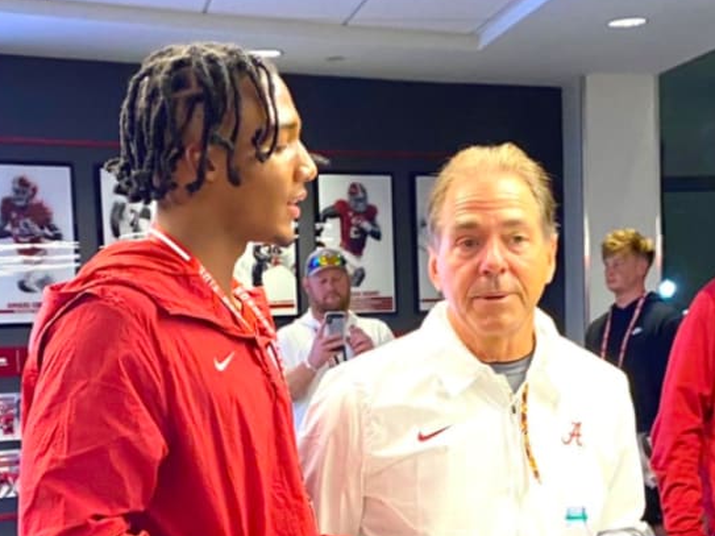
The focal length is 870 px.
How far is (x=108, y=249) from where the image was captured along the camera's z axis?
2.98 ft

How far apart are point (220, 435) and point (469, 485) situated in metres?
0.48

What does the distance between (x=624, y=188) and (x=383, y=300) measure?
1430 millimetres

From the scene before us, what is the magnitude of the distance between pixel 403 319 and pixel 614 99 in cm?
161

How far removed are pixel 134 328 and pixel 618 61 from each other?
396cm

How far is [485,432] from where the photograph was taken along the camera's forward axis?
1228 mm

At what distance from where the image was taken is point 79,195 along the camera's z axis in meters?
3.97

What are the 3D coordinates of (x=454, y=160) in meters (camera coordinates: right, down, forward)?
(0.15, -0.16, 1.31)

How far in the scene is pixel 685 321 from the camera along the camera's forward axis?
83.9 inches

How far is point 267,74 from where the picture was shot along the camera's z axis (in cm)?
97

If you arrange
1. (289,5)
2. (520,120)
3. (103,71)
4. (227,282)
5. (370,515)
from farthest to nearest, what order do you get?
(520,120) → (103,71) → (289,5) → (370,515) → (227,282)

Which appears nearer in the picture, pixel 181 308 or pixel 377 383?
pixel 181 308

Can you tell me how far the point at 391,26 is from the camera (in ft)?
12.2

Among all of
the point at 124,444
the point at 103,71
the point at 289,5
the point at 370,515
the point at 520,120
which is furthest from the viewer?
the point at 520,120

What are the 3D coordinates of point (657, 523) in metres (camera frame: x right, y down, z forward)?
(1.22, 1.04, 3.56)

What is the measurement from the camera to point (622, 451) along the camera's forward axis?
1347 mm

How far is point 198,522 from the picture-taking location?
2.72 feet

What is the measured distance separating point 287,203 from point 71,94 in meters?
3.26

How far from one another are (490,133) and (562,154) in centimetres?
45

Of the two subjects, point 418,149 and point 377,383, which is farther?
point 418,149

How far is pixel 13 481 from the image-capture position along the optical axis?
3.79 metres

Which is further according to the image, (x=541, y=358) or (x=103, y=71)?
(x=103, y=71)

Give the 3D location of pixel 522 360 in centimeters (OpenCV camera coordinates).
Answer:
(25, 14, 131)
